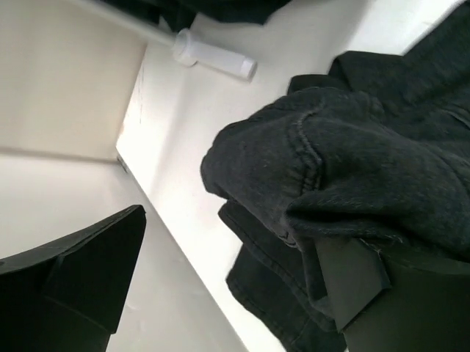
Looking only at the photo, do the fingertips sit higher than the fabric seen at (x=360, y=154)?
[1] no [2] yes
1
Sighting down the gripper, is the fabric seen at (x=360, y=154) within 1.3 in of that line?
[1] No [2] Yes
1
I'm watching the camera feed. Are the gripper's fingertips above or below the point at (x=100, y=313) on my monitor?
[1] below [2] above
2
